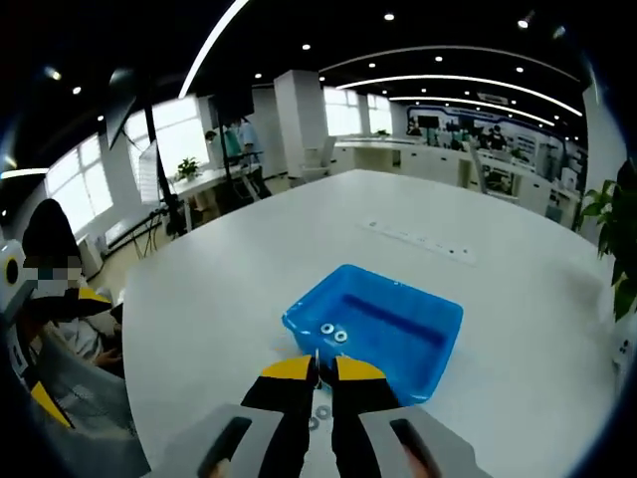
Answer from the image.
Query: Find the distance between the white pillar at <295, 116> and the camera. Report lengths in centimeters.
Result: about 315.3 centimeters
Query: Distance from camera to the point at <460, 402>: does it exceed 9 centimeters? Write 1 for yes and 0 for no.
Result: 1
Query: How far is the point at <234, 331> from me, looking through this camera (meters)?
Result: about 0.266 meters
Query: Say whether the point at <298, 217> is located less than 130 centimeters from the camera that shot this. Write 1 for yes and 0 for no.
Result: 1
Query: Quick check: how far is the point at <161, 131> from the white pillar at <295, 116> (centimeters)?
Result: about 257.0 centimeters
